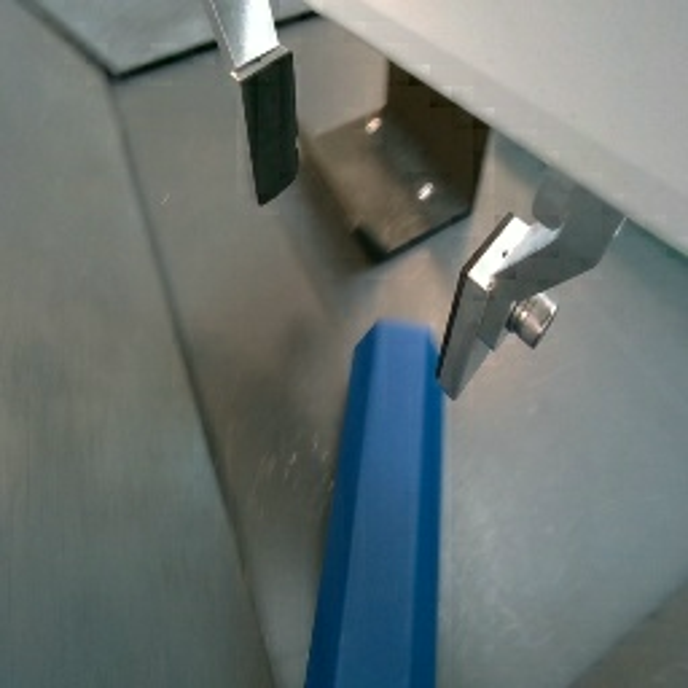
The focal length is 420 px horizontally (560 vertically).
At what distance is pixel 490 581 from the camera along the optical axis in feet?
0.660

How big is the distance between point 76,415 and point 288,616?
0.119m

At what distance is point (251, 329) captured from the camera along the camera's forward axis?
0.902 ft

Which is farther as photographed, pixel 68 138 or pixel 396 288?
pixel 68 138

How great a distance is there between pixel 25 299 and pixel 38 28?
0.989 ft

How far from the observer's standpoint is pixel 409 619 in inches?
6.09

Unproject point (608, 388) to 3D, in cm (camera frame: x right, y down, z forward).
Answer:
(16.2, 2.0, 24.7)

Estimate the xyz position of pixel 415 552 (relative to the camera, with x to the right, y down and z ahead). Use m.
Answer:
(0.031, 0.062, 0.166)

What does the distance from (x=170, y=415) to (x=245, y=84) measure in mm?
138

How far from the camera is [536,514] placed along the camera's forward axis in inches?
8.46

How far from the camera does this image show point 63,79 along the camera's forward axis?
1.173 feet

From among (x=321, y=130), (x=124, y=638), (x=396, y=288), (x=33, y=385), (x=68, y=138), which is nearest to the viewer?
(x=124, y=638)

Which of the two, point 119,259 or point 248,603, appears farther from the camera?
point 119,259

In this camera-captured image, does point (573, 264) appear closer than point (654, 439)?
Yes

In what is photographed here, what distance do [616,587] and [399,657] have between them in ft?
0.399

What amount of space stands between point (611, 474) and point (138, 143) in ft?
1.324

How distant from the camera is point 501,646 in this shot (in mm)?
189

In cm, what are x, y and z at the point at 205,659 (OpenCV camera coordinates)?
(-5.1, 9.3, 16.3)

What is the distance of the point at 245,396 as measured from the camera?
25.2 cm

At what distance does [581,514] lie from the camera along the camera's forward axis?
0.703 ft

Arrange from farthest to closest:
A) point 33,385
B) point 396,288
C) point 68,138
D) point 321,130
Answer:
point 321,130, point 68,138, point 396,288, point 33,385

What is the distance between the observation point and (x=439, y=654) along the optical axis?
0.618 feet

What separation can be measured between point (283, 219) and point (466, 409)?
0.567 feet
